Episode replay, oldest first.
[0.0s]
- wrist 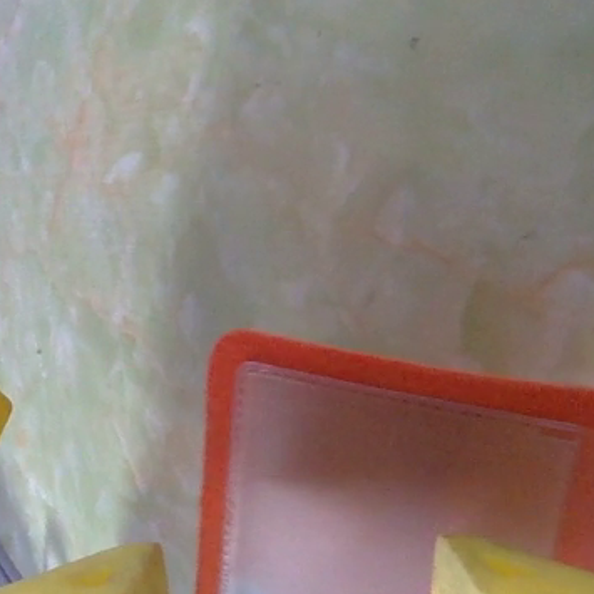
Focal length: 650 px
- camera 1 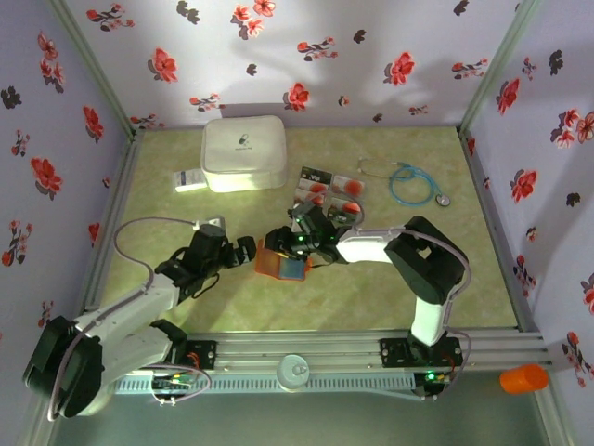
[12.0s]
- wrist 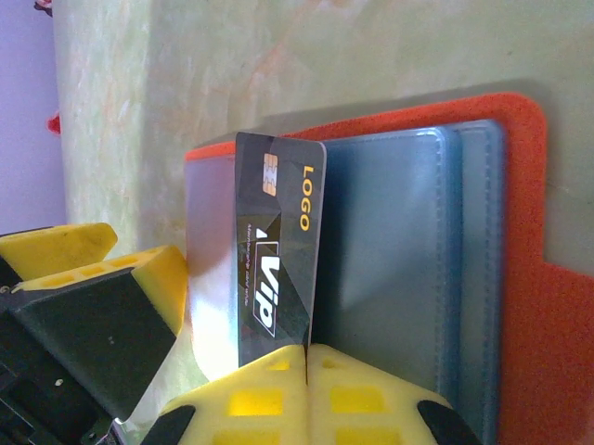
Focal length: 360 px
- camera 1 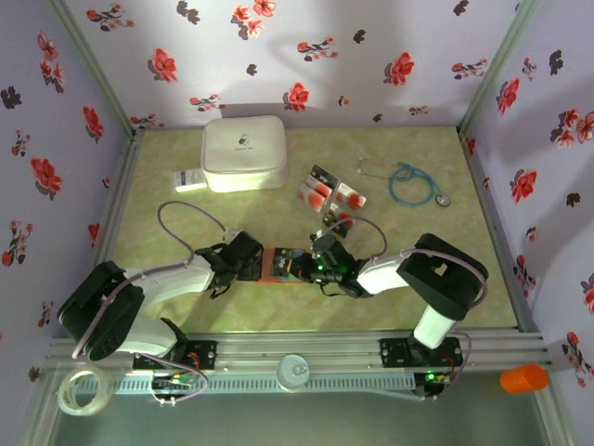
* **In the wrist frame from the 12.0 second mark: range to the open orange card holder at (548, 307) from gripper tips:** 56 mm
